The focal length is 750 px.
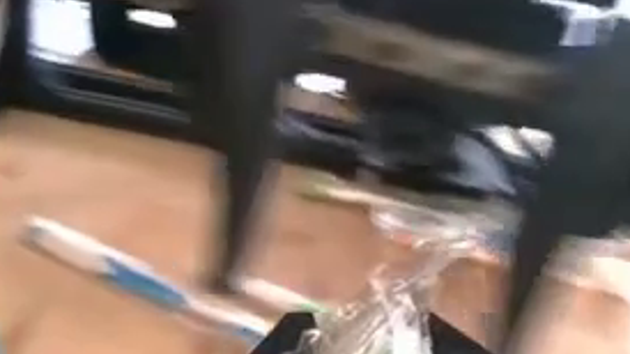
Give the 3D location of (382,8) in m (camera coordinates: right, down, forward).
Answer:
(0.016, -0.040, 0.180)

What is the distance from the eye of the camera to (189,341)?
41.0cm

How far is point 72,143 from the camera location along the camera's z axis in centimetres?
59.6

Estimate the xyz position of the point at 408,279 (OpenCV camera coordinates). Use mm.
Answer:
(63, 70, 505)

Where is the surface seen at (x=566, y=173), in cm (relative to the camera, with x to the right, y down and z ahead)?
(5.0, -0.1, 14.9)

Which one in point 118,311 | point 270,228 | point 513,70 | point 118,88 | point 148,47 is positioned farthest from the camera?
point 118,88

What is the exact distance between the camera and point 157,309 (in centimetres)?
43.0

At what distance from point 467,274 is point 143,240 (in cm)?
22.6

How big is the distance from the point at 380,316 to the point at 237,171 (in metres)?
0.06

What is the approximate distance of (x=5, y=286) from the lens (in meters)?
0.42

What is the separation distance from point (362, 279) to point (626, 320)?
188 mm

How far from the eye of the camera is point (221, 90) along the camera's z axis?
0.507 ft

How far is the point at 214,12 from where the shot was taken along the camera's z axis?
16.1 centimetres

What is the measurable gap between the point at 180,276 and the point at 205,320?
0.05m

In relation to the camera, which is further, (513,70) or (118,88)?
(118,88)

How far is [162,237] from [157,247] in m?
0.01

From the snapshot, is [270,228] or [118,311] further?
[270,228]

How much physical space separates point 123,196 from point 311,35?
0.39 meters

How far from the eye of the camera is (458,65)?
0.18m

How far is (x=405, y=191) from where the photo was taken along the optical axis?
2.024 feet

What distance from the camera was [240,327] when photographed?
0.42m

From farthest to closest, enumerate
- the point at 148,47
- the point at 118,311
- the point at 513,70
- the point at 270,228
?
the point at 270,228 > the point at 118,311 > the point at 148,47 > the point at 513,70

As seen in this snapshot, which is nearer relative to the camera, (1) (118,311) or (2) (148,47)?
(2) (148,47)
